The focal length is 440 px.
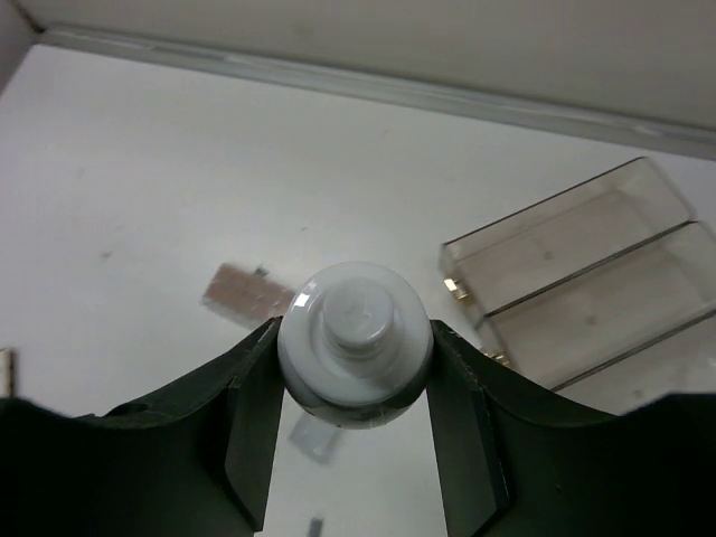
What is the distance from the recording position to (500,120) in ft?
1.77

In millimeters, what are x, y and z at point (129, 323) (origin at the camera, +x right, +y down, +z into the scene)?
(-252, 64, 491)

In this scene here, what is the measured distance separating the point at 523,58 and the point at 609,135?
14.1 centimetres

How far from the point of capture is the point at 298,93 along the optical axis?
580 millimetres

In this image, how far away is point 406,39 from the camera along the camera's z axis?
0.53 meters

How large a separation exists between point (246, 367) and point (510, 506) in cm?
6.0

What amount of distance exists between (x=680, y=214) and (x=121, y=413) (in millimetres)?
537

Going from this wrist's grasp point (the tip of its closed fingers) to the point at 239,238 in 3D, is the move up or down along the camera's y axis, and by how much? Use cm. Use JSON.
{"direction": "up", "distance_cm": 5.3}

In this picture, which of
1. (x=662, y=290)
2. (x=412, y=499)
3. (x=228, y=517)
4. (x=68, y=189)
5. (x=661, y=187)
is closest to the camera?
(x=228, y=517)

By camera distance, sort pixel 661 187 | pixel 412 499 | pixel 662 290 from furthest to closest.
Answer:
pixel 661 187
pixel 662 290
pixel 412 499

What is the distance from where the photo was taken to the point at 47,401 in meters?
0.47

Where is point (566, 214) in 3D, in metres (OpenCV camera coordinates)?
(0.233, -0.057, 0.480)

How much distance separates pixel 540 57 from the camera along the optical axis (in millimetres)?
495

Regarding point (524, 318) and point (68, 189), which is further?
point (68, 189)

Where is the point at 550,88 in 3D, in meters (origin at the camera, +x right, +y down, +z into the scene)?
(0.239, -0.216, 0.531)

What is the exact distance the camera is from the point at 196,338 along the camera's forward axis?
1.565 feet

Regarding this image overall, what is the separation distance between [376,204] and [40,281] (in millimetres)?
412

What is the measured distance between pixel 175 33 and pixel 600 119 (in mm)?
589

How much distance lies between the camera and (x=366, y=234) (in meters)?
0.50

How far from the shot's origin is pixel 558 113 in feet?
1.78

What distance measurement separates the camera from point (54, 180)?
1.885ft

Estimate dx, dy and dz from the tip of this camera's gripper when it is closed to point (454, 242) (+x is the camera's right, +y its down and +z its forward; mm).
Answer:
(96, -44, 272)

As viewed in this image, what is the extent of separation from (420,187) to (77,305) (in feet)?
1.38

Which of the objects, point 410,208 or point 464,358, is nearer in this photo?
point 464,358

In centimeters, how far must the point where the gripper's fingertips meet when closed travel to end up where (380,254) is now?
34.2

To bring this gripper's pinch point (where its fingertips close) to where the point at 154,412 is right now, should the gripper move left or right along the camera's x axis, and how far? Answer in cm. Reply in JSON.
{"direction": "left", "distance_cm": 3.2}

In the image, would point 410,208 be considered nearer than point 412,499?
No
